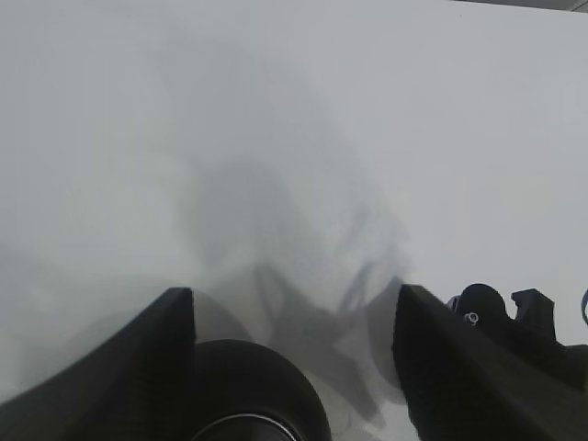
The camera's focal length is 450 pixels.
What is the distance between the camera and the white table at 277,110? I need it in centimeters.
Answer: Maybe 38.6 cm.
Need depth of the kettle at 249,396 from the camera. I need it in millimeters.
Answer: Depth: 254 mm.
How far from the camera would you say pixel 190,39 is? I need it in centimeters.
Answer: It's roughly 37.0 cm from the lens.
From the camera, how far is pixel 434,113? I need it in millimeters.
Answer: 442 mm, roughly.
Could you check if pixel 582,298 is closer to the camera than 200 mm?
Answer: nope
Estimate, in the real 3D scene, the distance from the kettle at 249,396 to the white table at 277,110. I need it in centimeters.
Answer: approx 22.8 cm
